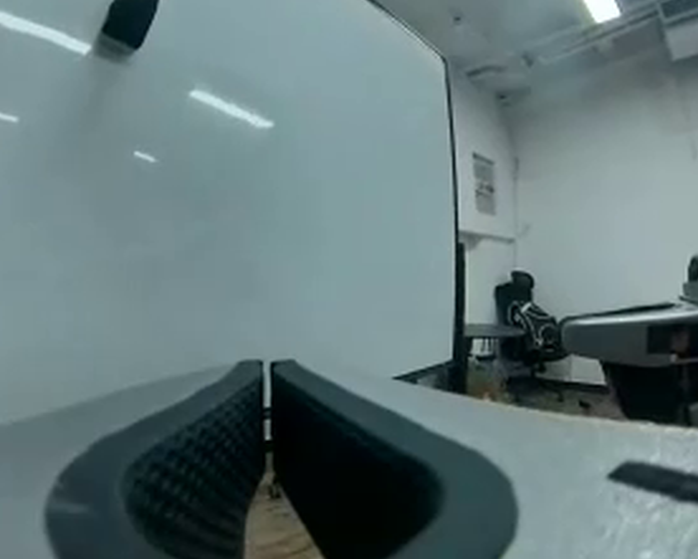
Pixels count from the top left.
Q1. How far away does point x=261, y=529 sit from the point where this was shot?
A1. Somewhere near 62.3 inches.

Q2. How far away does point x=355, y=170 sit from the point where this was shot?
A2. Somewhere near 28.0 inches.

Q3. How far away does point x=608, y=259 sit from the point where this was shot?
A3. Somewhere near 140.6 inches.

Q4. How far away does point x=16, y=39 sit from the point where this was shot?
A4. Somewhere near 10.7 inches.

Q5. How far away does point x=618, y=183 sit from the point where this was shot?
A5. Somewhere near 136.1 inches.

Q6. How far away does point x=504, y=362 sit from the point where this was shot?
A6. Somewhere near 157.7 inches.

